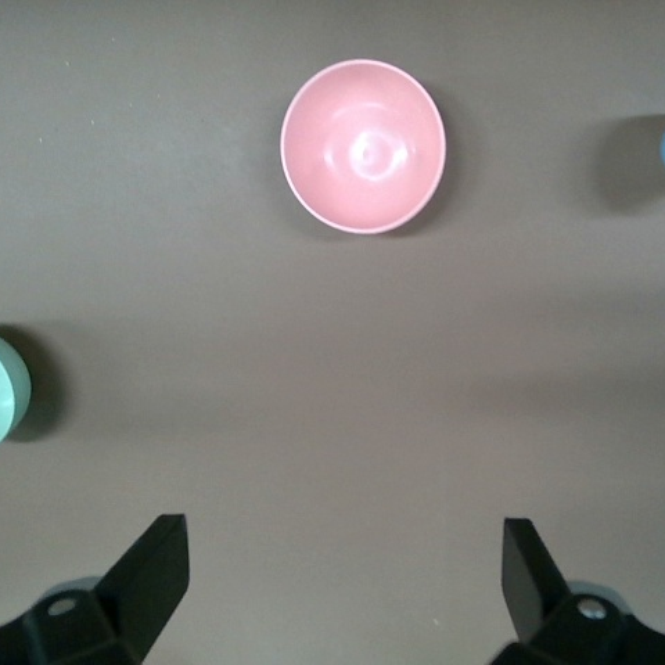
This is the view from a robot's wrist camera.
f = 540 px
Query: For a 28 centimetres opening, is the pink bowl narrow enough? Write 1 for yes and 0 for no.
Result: 1
